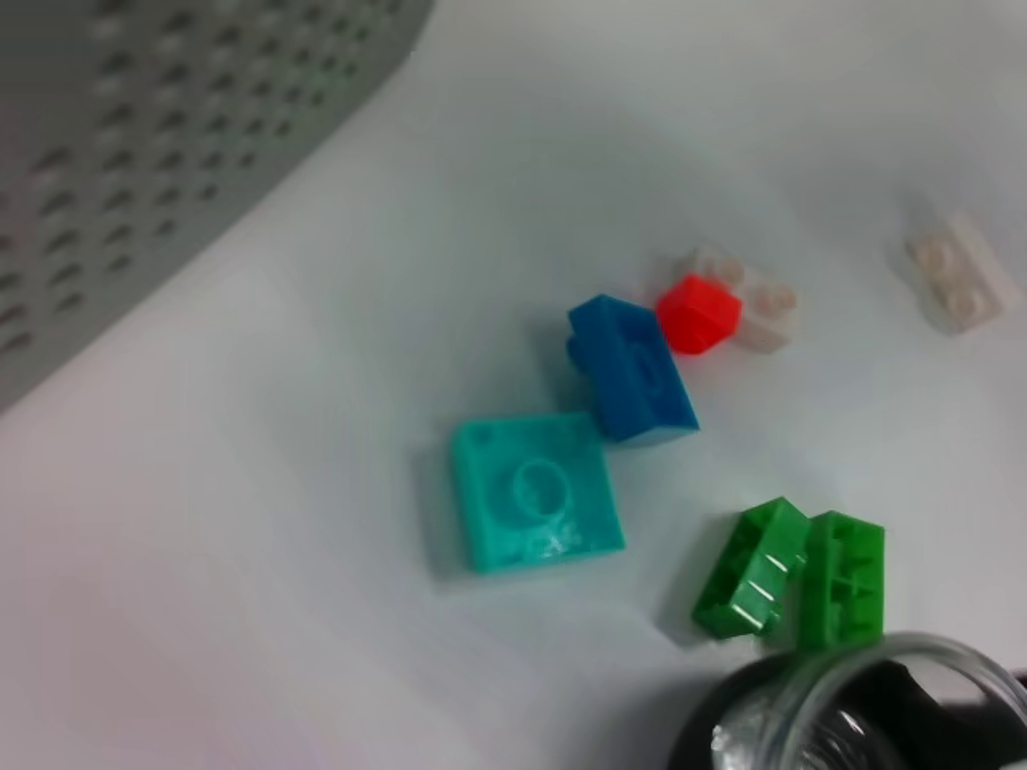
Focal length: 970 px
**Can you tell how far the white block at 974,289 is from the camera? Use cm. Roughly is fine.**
28 centimetres from the camera.

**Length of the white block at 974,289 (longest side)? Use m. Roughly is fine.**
I'd put the white block at 974,289 at 0.03 metres.

